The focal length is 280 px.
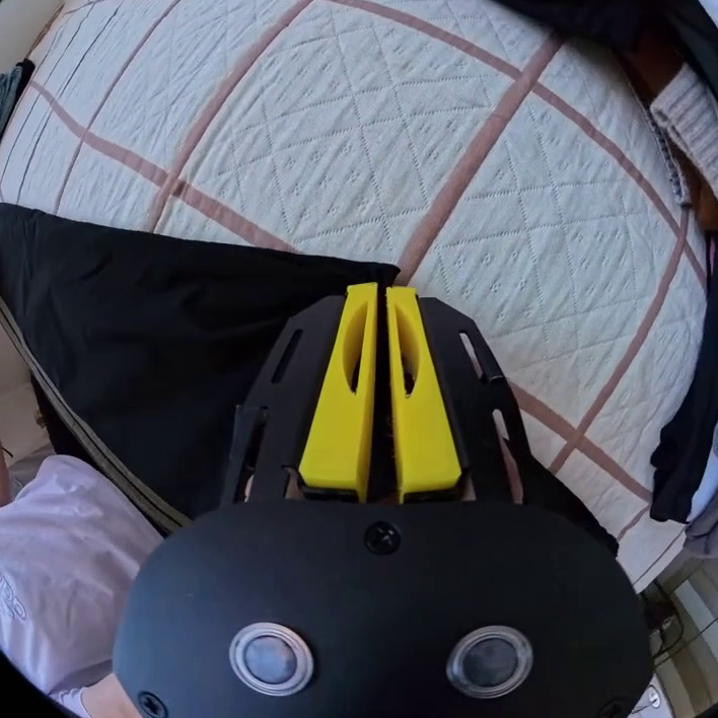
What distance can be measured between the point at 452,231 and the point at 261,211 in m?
0.124

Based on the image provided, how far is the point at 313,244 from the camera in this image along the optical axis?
16.5cm

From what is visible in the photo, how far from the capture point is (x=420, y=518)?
5.1cm

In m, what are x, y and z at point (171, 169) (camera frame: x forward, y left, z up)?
(0.161, 0.150, 0.138)

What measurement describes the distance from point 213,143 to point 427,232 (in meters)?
0.169

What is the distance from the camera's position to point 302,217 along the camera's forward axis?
161 millimetres

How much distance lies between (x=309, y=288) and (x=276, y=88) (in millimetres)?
151

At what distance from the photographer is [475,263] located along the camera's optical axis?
15.6 cm

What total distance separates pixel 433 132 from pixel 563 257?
11.9 cm

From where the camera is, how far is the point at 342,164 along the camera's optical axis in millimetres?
149

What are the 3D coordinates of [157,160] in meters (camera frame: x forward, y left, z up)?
(0.160, 0.169, 0.151)

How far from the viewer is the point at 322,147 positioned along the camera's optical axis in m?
0.148

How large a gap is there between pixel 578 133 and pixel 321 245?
8.02 inches

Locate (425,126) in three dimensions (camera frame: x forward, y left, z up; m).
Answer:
(0.136, -0.039, 0.146)

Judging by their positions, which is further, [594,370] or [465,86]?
[594,370]

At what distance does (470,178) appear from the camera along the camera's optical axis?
14.2cm

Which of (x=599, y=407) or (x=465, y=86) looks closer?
(x=465, y=86)

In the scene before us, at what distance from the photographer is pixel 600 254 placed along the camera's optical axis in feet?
0.464

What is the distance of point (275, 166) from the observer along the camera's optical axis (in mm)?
154

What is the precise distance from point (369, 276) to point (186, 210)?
0.146 metres
